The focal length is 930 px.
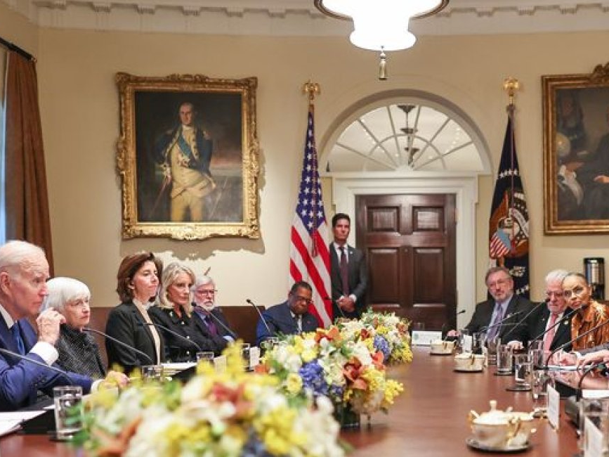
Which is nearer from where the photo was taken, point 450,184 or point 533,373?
point 533,373

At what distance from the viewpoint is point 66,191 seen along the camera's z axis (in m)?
8.42

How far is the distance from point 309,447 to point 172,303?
15.3 ft

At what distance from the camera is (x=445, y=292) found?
31.5 feet

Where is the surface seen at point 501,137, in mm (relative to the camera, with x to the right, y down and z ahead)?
(1773, -821, 8268)

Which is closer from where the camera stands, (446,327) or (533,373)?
(533,373)

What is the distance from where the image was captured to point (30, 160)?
7.79 m

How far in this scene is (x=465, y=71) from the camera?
8.32 m

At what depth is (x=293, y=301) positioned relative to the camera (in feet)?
23.4

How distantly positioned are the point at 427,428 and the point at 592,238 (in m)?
5.93

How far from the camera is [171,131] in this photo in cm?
839

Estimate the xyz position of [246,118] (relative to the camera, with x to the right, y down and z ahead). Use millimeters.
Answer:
(-516, -989, 8389)

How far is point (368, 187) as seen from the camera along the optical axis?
31.4 feet

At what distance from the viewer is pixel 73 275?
8.43 m

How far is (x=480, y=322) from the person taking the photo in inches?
287

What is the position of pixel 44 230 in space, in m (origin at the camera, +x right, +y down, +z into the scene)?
(-2.18, 0.01, 7.97)

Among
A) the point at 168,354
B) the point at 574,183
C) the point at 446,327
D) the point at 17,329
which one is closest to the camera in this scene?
the point at 17,329

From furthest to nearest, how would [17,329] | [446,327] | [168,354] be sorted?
[446,327]
[168,354]
[17,329]

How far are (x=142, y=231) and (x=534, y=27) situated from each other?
13.0 feet

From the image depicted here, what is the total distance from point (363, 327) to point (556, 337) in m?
1.73

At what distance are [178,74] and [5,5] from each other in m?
1.53

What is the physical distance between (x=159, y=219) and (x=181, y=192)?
0.30 metres

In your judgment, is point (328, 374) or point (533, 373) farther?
point (533, 373)
